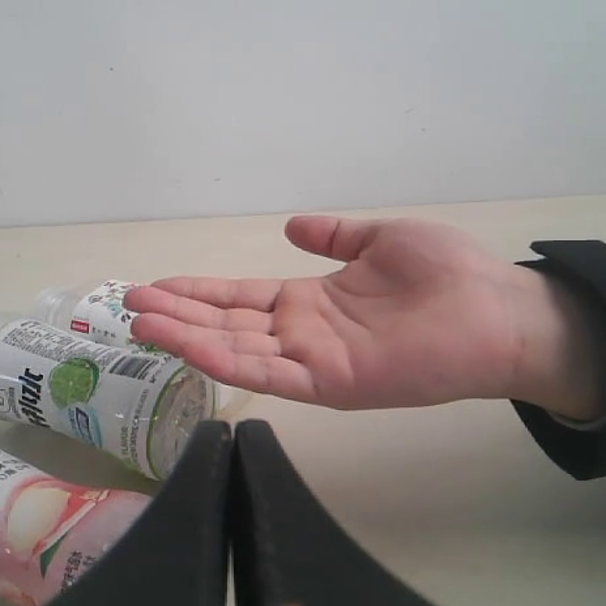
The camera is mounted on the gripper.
**If only the right half of the picture were blacked out, would the barcode be mostly blacked out too?**
No.

**Relative to the barcode, is the camera's pointing error a rightward one?**
Yes.

